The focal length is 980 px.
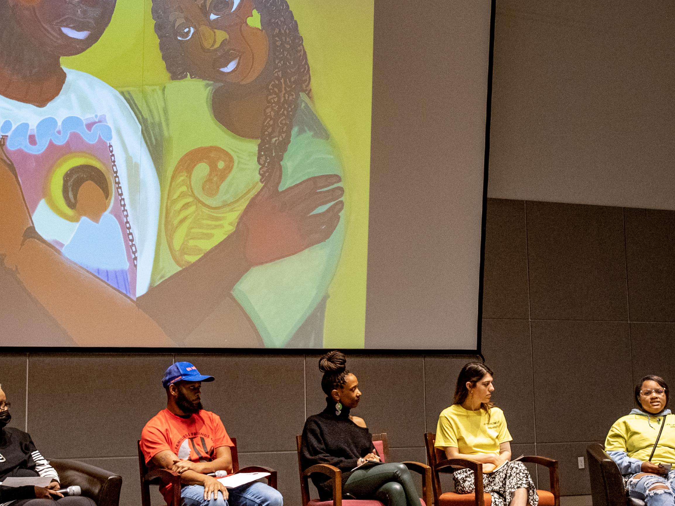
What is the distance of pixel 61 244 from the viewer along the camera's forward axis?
5585 millimetres

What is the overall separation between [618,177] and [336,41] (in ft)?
8.41

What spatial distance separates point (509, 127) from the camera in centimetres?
717

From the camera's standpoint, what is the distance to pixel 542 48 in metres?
7.32

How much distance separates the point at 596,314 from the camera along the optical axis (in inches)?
284

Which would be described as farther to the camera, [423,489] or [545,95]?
[545,95]

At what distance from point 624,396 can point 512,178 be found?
71.6 inches

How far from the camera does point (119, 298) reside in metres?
5.74

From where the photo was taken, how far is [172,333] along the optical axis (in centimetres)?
586

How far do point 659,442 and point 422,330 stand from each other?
2.25m

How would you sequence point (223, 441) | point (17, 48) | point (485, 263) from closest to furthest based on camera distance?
point (223, 441) < point (17, 48) < point (485, 263)

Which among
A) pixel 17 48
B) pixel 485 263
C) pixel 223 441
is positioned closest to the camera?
pixel 223 441

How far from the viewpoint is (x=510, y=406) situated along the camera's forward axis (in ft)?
22.5

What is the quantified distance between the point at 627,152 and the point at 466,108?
1615mm

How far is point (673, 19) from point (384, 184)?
305 cm

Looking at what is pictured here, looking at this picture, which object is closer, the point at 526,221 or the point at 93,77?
the point at 93,77

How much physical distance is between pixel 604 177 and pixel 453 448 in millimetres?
3623

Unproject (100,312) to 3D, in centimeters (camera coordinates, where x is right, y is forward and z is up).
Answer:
(-135, 570, -34)

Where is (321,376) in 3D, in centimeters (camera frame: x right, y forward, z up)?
(-10, 641, -80)

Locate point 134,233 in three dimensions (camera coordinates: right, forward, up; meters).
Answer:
(-1.18, 5.78, 0.11)

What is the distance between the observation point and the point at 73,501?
354 cm

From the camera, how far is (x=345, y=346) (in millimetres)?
6298

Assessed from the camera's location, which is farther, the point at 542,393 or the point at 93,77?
the point at 542,393
